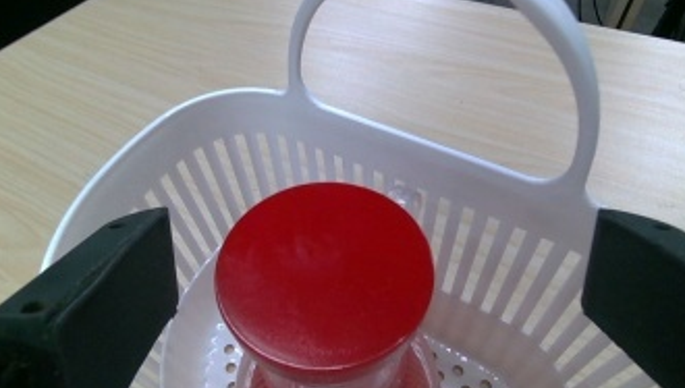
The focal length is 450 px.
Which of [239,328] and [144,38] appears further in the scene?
[144,38]

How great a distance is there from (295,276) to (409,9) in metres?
0.351

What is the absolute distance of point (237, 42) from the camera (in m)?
0.365

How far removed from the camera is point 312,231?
9.3cm

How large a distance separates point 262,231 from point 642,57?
346 mm

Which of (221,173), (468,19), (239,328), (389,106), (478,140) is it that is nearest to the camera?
(239,328)

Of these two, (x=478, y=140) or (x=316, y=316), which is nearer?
(x=316, y=316)

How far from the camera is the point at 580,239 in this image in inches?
4.92

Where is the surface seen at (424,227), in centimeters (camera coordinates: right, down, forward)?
(2.9, 1.2, 15.9)

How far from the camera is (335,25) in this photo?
0.373 metres

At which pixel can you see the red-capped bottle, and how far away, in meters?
(326, 291), 0.083 meters

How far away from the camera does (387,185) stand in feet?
0.512

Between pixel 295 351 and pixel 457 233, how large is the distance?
9.3 cm

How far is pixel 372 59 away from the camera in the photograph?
1.113 feet

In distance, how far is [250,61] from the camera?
1.138 ft

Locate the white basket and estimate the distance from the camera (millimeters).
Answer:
(478, 250), 153 millimeters

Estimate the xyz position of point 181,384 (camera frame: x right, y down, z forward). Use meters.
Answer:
(-0.065, 0.077, 0.179)

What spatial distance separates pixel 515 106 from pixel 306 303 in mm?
258

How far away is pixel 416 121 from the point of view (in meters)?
0.293
